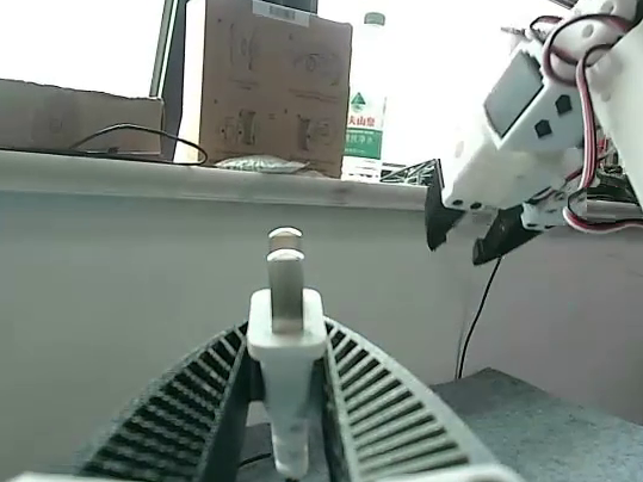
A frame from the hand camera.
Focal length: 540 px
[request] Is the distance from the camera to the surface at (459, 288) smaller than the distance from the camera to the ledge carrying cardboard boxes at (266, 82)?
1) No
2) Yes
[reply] 1)
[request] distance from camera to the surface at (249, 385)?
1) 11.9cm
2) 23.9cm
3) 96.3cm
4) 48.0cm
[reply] 1)
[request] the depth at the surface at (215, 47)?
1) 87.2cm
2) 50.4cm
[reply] 2)
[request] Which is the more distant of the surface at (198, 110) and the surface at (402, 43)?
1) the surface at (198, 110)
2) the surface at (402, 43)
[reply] 2)
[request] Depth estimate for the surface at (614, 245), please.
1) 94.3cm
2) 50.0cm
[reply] 1)
